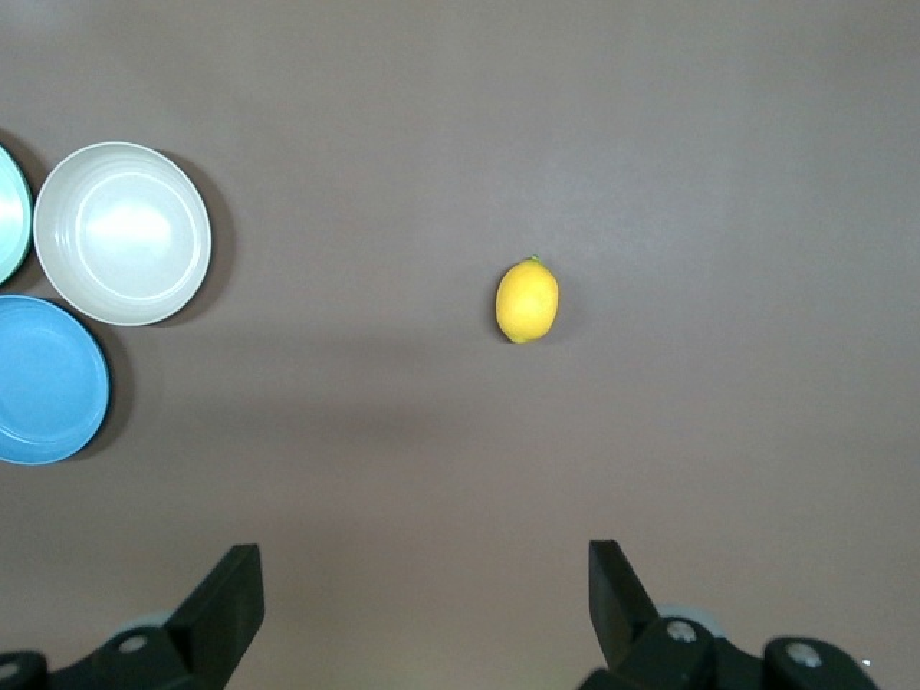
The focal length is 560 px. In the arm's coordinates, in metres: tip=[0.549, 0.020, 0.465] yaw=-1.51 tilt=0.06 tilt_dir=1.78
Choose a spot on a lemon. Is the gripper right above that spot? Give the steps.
Lemon: at (528, 288)
Going straight down, the gripper lands at: (476, 347)
Offset right in the image ≈ 0.055 m
Offset up in the image ≈ 0.067 m
Image right, in the arm's axes = (cos(yaw), sin(yaw)) = (cos(-1.51), sin(-1.51)) = (0.061, -0.998)
Image up, in the arm's axes = (-sin(yaw), cos(yaw)) = (0.998, 0.061)
Move = offset right * image right + offset up * image up = 0.055 * (0.061, -0.998) + 0.067 * (0.998, 0.061) = (0.070, -0.051) m
Goal = tip + move = (0.549, 0.020) + (0.070, -0.051) = (0.619, -0.031) m
Distance to move = sqrt(0.070^2 + (-0.051)^2) = 0.087 m
Lined up (within 0.02 m)? 0.087 >= 0.02, so no
